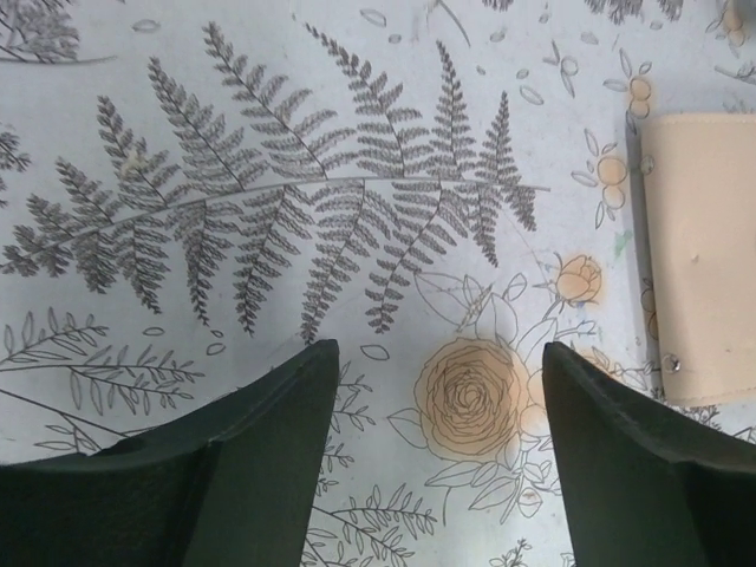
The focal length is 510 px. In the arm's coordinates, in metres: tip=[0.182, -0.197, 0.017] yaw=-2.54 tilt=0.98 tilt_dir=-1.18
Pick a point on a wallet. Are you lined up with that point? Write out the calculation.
Wallet: at (743, 230)
Where the gripper would land, going straight down: (427, 350)
Error right in the picture: about 0.116 m
Error up in the picture: about 0.043 m
Picture right, in the arm's axes = (cos(yaw), sin(yaw)) = (cos(-2.54), sin(-2.54)) = (-0.824, -0.566)
Picture up, in the arm's axes = (-sin(yaw), cos(yaw)) = (0.566, -0.824)
Move = error right * picture right + error up * picture up = 0.116 * (-0.824, -0.566) + 0.043 * (0.566, -0.824) = (-0.071, -0.101) m
Target = tip + move = (0.182, -0.197) + (-0.071, -0.101) = (0.111, -0.298) m
Length of the move = sqrt((-0.071)^2 + (-0.101)^2) = 0.123 m
Lined up (within 0.02 m)? 0.123 >= 0.02, so no
